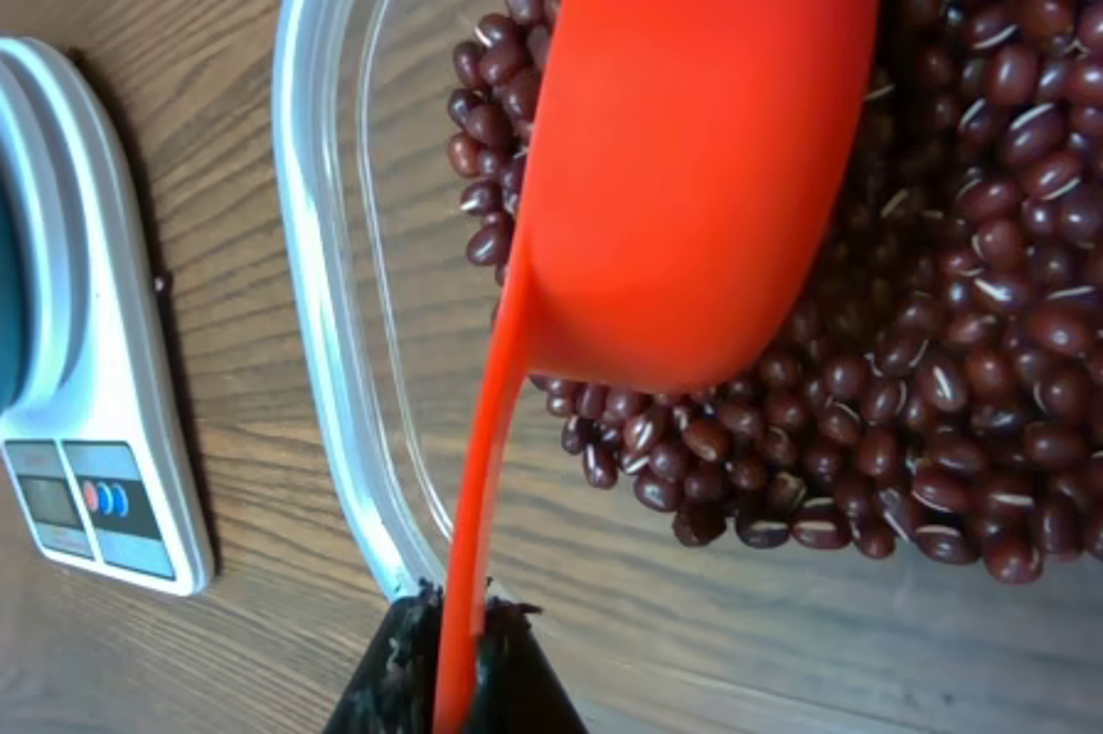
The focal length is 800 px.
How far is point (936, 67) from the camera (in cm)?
10.0
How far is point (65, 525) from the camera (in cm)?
35.4
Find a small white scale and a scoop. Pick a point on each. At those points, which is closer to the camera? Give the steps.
Small white scale: at (92, 427), depth ≈ 30.2 cm
Scoop: at (715, 30), depth ≈ 8.9 cm
Compare the depths: 8.9 < 30.2
Closer to the camera: scoop
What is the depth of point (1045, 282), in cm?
10.0
